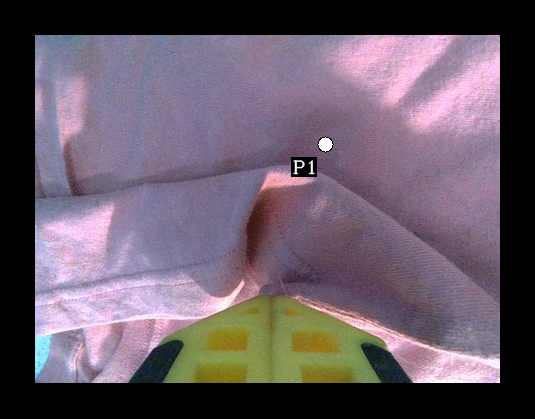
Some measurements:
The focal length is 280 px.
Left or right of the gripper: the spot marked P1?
right

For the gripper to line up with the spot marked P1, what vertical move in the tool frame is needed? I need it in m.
0.045 metres up

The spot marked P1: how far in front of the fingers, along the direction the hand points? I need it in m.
about 0.044 metres

